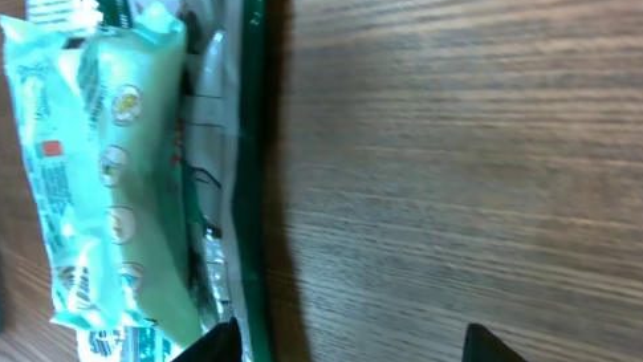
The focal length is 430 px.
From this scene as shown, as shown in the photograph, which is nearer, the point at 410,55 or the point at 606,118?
the point at 606,118

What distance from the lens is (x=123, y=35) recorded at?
14.1 centimetres

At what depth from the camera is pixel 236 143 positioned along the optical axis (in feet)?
0.467

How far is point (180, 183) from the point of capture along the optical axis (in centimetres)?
15.4

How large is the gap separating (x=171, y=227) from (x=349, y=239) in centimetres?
6.4

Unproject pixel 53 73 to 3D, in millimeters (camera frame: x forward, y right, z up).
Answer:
(144, -86, 35)

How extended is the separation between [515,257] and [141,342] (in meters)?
0.175

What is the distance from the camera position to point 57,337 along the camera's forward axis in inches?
12.03

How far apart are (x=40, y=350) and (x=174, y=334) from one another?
248 millimetres

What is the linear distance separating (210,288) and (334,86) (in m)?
0.085

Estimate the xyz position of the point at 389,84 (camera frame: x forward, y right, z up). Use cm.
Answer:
(12.1, 1.9, 2.7)

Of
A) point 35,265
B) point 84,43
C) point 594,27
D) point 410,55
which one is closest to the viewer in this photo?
point 594,27

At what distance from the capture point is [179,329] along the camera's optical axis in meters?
0.157

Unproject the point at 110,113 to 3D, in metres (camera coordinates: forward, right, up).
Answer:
(0.135, -0.064, 0.020)

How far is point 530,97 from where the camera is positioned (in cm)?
10.1

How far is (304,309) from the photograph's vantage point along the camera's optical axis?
0.161 metres

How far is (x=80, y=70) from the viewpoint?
140mm

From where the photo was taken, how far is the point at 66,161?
0.150m

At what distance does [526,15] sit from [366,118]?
0.165 ft

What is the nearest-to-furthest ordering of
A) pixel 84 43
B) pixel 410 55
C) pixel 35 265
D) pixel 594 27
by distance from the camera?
pixel 594 27 < pixel 410 55 < pixel 84 43 < pixel 35 265

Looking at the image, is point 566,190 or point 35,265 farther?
point 35,265

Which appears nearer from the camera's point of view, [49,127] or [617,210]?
[617,210]
